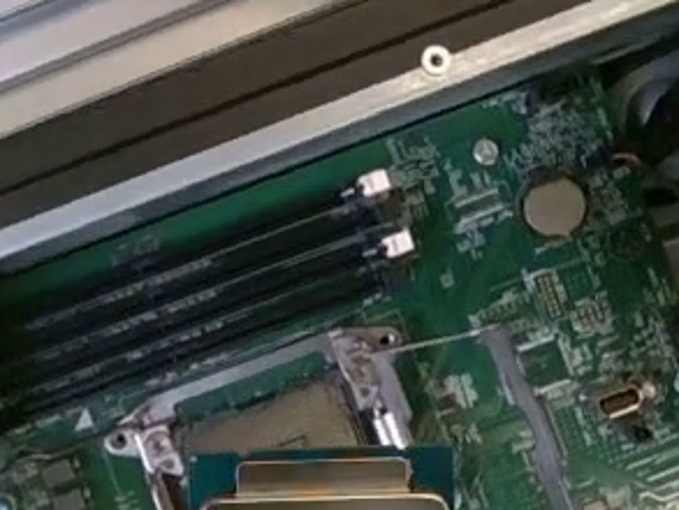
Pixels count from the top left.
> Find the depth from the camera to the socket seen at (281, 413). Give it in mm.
294 mm
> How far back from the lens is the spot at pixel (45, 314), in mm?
294 mm
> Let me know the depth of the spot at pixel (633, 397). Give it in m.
0.299 m
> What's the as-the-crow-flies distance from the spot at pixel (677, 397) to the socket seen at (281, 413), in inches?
5.2 in
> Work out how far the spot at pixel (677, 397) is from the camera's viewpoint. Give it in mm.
312 mm
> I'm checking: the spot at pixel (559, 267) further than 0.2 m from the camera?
Yes
